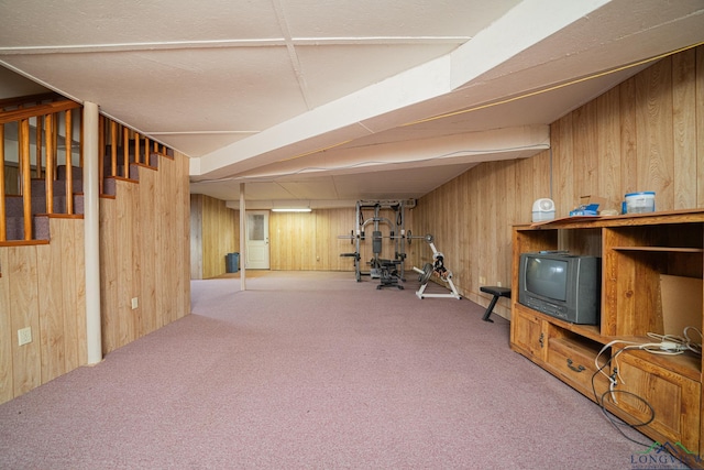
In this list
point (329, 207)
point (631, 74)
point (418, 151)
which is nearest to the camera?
point (631, 74)

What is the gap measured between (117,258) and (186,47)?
2047mm

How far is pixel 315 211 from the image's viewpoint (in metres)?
8.05

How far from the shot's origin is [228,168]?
3.10 meters

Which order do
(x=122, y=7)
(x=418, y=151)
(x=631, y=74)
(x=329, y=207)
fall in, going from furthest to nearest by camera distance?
(x=329, y=207) → (x=418, y=151) → (x=631, y=74) → (x=122, y=7)

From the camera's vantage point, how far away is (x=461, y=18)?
3.98ft

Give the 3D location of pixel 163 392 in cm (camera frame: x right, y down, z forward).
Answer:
(-127, 106, 169)

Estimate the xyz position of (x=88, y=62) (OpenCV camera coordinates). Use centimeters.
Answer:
(-158, -104, 151)

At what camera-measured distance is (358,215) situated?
6.43 metres

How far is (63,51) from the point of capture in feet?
4.59

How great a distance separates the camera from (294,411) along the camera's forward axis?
150cm

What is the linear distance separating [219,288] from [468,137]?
16.9 feet

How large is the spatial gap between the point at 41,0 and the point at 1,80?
212 centimetres

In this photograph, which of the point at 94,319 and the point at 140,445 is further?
the point at 94,319

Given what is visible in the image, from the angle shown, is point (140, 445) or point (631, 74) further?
point (631, 74)

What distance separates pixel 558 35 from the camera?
108 cm

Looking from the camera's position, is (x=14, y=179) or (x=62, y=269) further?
(x=14, y=179)

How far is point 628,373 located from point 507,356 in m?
0.86

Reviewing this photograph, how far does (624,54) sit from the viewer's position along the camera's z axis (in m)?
1.23

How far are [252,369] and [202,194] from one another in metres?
5.67

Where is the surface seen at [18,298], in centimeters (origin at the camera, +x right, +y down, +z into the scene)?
(-224, 43, 169)

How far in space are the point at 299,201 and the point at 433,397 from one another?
6.31 meters

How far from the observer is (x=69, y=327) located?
1968 millimetres
